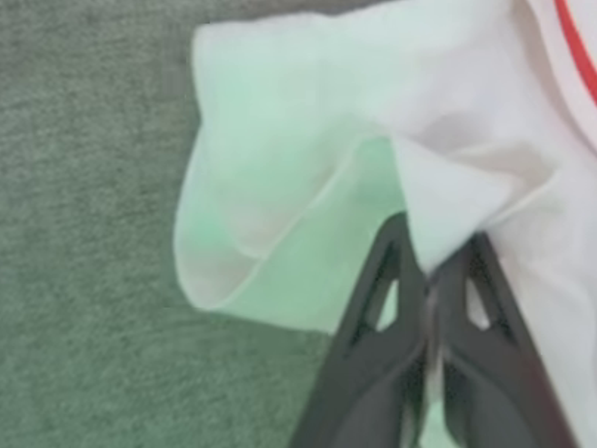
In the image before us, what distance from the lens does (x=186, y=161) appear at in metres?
0.120

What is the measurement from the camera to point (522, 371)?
0.073 meters

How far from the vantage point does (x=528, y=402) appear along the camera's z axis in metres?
0.069

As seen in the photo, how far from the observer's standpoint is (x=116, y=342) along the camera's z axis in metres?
0.124

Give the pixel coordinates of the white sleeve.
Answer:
[535, 219]

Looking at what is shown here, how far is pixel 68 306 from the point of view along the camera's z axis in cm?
12.3

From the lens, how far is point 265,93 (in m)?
0.110

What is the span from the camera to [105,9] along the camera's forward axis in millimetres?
118

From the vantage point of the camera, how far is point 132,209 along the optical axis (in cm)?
12.1
